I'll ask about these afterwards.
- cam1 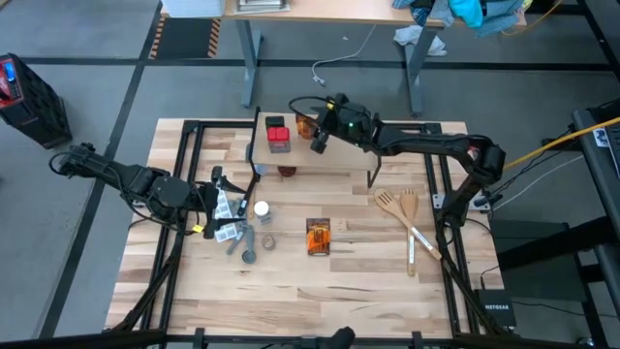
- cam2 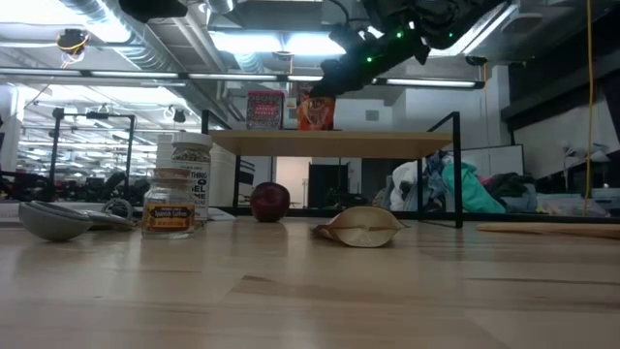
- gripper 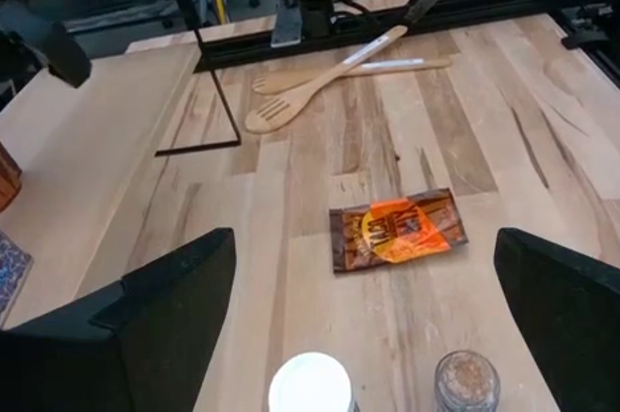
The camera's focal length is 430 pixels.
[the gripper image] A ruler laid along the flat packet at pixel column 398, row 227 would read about 0.12 m.
